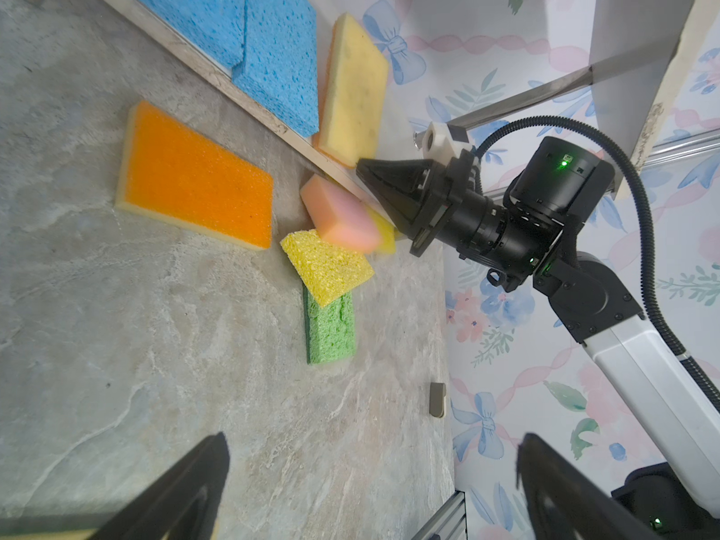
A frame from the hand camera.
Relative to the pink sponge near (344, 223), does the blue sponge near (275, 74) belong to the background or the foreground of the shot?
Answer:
The foreground
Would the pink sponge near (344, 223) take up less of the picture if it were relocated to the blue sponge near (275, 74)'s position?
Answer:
No
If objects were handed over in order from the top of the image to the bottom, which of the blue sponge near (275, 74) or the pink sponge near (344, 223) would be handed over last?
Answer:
The pink sponge
